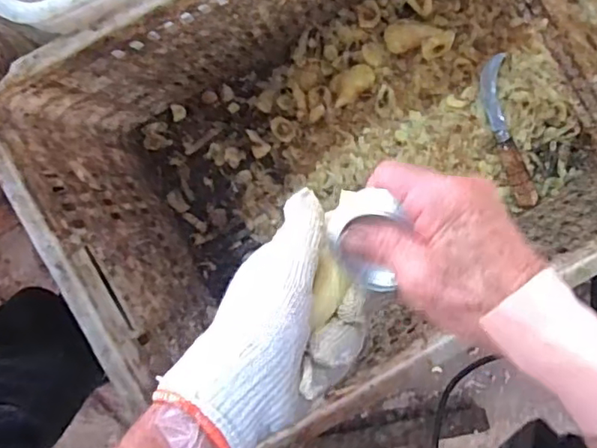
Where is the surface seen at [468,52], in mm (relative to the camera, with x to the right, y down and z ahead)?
(202, -204, 634)

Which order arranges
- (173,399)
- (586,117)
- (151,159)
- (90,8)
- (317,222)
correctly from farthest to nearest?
(151,159) → (586,117) → (90,8) → (317,222) → (173,399)

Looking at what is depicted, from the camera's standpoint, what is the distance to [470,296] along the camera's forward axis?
10.00 inches

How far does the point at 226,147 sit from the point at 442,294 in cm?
47.8

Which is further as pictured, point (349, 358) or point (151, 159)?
point (151, 159)

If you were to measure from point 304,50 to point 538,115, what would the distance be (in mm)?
294

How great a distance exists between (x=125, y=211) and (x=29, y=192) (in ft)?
0.455

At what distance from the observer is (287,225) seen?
0.329m

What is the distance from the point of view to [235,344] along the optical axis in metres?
0.295

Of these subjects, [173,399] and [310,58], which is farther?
[310,58]

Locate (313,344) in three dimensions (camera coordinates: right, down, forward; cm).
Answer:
(1.0, 6.5, 32.0)

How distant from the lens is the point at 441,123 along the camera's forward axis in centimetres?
62.9

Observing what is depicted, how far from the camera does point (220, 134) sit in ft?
2.290

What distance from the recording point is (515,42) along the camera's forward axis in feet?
2.022

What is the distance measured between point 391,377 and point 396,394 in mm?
309

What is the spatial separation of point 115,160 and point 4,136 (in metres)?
0.167

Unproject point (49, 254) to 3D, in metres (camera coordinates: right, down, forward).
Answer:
(-0.182, 0.020, 0.453)

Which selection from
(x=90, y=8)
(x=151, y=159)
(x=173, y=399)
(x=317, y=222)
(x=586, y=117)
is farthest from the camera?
(x=151, y=159)

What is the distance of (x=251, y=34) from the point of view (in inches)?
22.68

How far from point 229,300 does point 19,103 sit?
0.284 m

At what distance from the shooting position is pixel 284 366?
302 mm

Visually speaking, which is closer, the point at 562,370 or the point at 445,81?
the point at 562,370

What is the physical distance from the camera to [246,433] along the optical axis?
300mm
